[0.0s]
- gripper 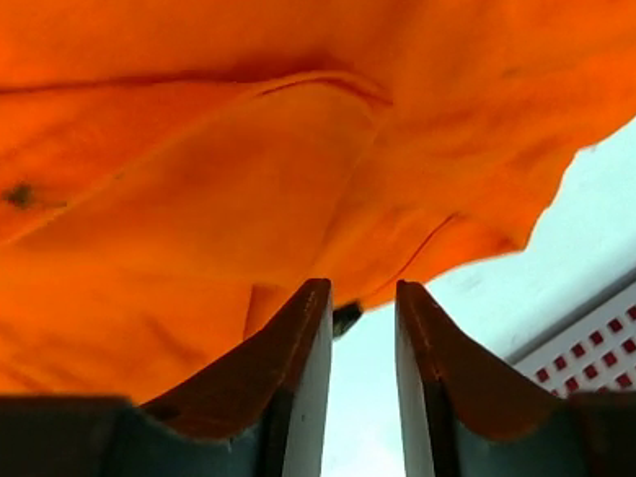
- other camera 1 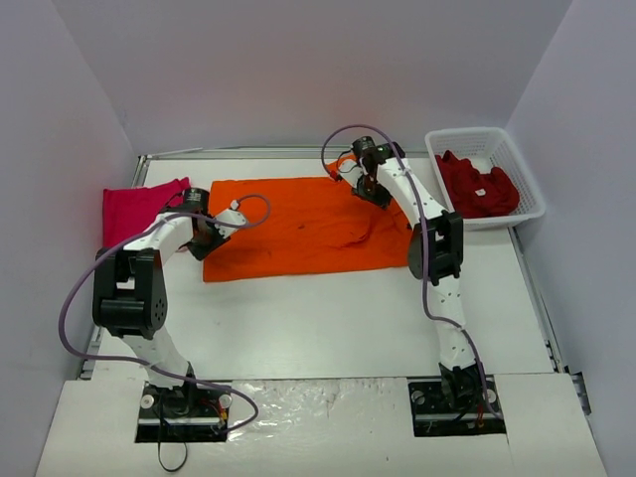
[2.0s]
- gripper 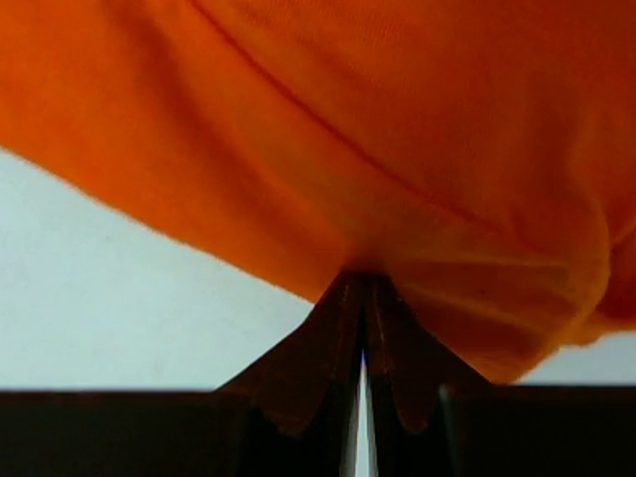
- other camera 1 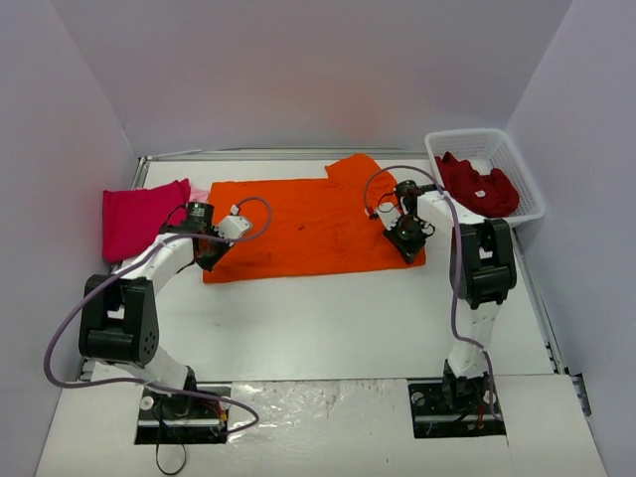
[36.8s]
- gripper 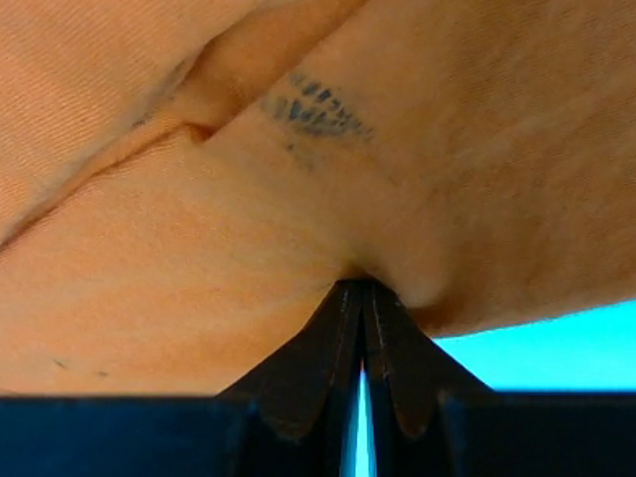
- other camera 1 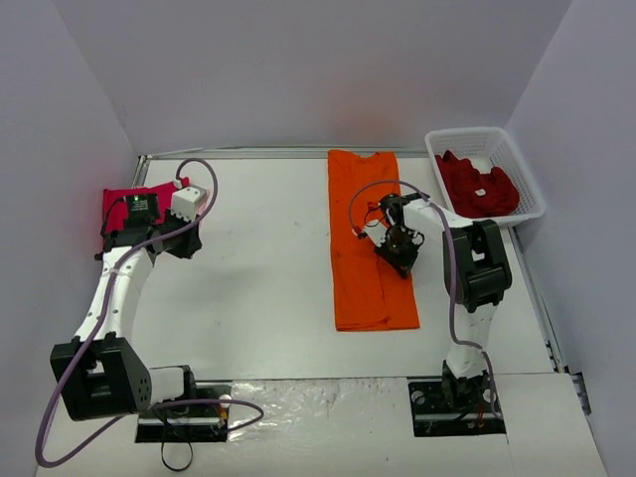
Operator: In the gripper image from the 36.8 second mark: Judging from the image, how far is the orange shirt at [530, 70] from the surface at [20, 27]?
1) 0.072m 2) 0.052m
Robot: 1
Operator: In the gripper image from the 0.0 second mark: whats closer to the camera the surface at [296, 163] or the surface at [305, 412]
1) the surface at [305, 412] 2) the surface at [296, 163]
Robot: 1
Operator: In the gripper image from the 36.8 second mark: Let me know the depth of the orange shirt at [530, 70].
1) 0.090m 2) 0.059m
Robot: 1
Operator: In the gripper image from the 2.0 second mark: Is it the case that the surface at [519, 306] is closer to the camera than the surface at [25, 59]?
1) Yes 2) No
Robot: 2
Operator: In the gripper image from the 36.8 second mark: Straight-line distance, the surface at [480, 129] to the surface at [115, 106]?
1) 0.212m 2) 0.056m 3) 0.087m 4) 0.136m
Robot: 2
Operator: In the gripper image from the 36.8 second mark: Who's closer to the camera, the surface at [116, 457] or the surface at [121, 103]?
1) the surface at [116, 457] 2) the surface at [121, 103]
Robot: 1
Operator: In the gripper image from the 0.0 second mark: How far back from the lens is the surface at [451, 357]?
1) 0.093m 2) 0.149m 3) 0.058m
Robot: 1
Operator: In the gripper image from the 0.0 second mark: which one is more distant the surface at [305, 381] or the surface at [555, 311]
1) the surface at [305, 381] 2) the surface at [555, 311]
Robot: 2
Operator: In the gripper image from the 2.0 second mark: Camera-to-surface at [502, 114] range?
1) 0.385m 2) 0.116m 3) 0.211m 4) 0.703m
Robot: 2
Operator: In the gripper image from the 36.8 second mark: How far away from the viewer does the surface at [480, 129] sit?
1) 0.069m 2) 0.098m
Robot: 2
